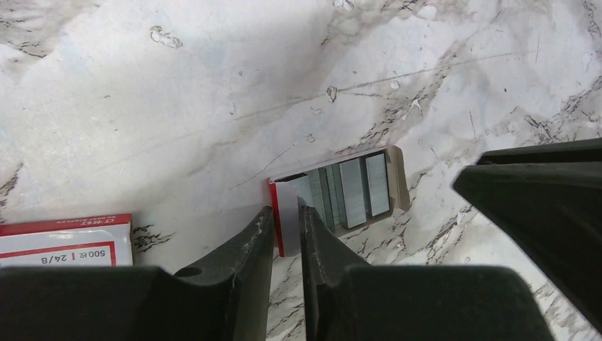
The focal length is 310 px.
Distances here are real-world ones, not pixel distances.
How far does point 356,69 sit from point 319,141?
0.140 feet

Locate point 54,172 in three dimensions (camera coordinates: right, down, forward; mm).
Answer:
(-93, -1, 113)

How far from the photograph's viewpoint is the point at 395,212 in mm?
189

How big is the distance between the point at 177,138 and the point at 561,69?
0.287 metres

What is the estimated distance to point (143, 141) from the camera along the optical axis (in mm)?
124

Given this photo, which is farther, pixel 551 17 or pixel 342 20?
pixel 551 17

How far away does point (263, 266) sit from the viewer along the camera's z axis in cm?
9.6

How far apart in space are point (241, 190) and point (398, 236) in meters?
0.107

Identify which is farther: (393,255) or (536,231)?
(393,255)

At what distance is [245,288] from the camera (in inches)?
2.48

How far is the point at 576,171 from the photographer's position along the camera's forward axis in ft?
0.300

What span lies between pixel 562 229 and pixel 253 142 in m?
0.122

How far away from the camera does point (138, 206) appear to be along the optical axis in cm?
12.7

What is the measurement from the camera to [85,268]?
34 millimetres

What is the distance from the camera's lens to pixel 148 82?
0.122 meters

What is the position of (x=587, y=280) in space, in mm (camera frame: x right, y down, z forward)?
(93, 35, 100)

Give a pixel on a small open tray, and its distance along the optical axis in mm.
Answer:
(399, 177), 175 mm

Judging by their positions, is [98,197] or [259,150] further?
[259,150]

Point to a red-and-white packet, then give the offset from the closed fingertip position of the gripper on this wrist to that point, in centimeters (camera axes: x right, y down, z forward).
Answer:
[63, 238], offset (-7.9, 0.4, -4.0)
